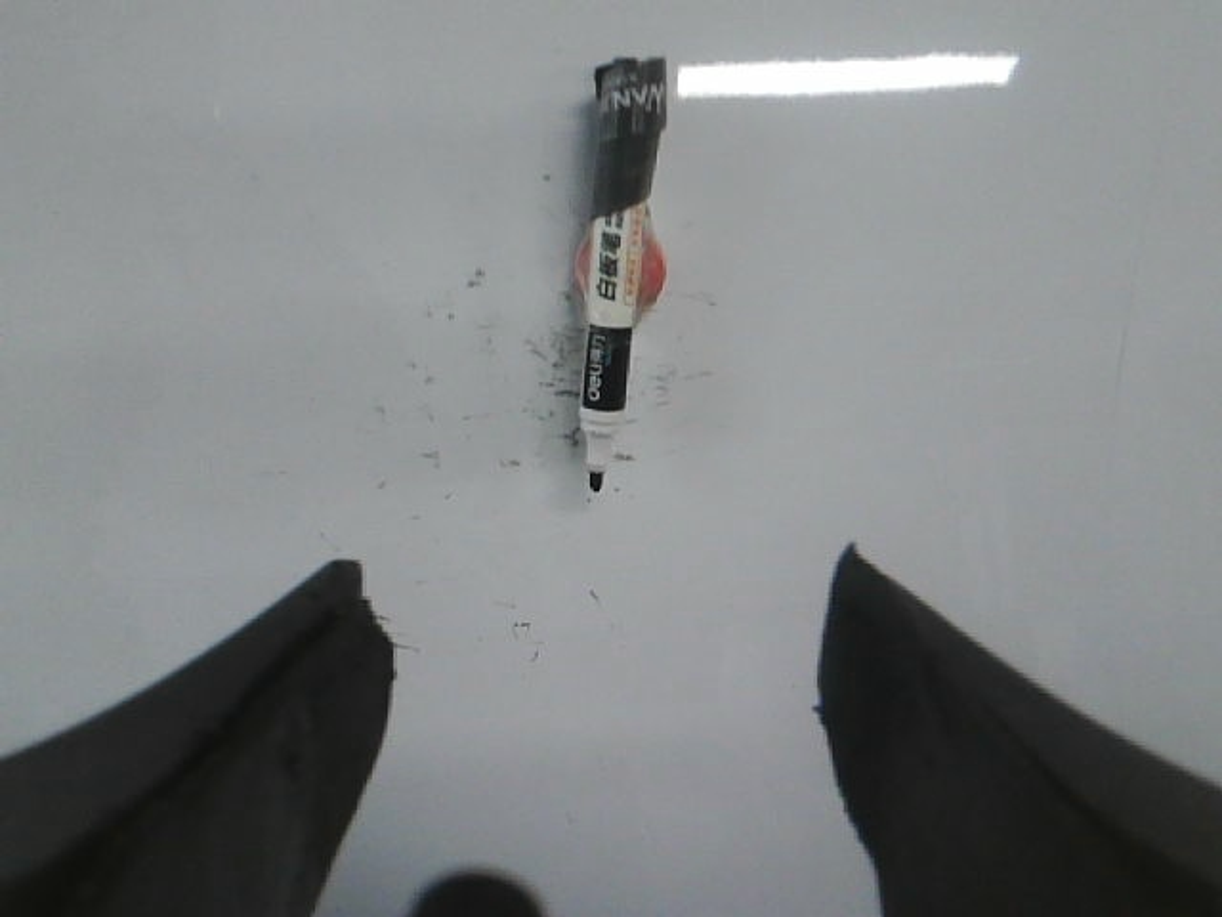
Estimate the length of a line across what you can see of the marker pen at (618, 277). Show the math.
Physical span ≈ 12.7 cm
Edges: (607, 464), (633, 59)
Span in the image = sqrt((633 - 607)^2 + (464 - 59)^2) = 406 px
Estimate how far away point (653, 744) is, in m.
0.372
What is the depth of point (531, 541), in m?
0.344
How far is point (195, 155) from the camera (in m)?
0.302
